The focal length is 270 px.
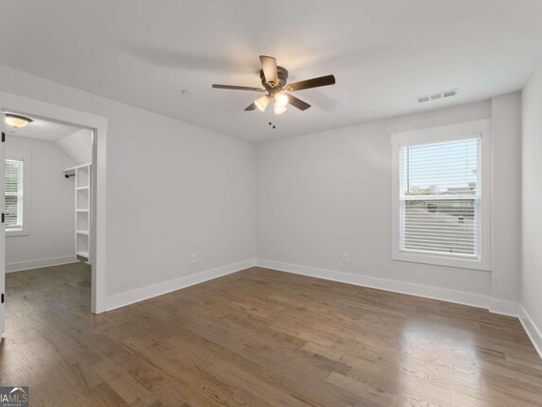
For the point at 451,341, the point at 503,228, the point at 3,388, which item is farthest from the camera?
the point at 503,228

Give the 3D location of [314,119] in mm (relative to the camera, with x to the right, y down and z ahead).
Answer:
(651, -1243, 3961)

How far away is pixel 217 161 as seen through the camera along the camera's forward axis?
4.67 meters

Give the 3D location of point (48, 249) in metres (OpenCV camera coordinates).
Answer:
(-4.57, 0.94, 5.51)

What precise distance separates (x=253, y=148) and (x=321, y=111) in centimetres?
210

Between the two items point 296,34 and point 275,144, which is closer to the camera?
point 296,34

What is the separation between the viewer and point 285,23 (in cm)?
186

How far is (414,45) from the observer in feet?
6.98

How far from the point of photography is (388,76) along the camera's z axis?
263 cm

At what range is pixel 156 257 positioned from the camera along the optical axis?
12.3 feet

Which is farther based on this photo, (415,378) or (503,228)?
(503,228)

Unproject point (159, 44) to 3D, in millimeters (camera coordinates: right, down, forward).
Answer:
(-883, -1261, 2124)

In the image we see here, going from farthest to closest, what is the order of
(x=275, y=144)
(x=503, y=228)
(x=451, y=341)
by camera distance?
1. (x=275, y=144)
2. (x=503, y=228)
3. (x=451, y=341)

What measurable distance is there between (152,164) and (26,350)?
232 cm

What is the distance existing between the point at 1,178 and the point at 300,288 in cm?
367

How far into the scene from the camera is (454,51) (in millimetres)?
2218

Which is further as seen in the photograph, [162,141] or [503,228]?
[162,141]

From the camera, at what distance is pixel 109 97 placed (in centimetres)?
319

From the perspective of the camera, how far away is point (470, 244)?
11.1ft

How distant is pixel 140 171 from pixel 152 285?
1.57 m

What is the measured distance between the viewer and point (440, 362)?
2146mm

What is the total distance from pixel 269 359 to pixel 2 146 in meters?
3.11

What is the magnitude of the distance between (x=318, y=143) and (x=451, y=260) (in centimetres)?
262
